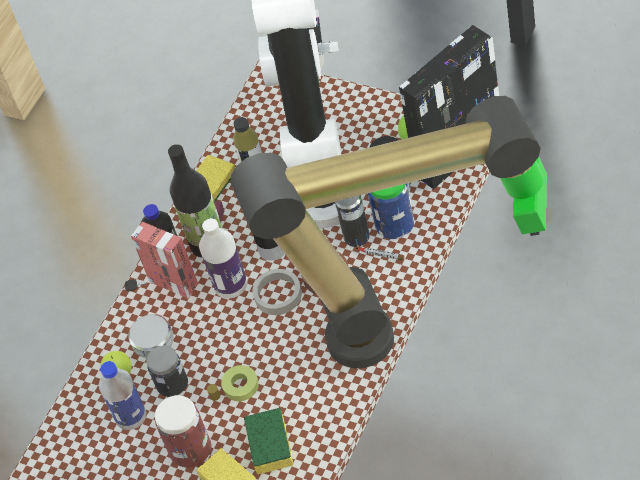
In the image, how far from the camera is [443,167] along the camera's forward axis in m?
3.087

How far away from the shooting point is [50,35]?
5.088m

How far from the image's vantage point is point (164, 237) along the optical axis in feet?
11.325

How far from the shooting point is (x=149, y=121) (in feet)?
15.862

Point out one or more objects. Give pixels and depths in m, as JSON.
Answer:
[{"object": "bottle", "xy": [222, 260], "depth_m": 3.438}]

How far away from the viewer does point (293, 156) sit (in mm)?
3453

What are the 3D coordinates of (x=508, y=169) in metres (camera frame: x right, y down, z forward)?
(0.333, -0.124, 3.140)

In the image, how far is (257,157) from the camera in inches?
118.29

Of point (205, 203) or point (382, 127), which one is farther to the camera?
point (382, 127)

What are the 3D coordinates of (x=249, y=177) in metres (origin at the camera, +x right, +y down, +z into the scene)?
(-0.118, -0.105, 2.987)

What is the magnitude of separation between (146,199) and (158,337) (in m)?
1.251

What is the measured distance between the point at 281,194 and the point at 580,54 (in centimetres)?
198.1

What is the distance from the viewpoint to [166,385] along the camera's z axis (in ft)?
11.098

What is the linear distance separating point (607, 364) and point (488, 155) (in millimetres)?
1206

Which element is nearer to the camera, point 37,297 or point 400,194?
point 400,194

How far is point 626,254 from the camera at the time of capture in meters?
4.336

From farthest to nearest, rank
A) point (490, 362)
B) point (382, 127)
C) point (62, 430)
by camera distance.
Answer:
point (490, 362), point (382, 127), point (62, 430)

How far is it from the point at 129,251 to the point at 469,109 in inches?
52.40
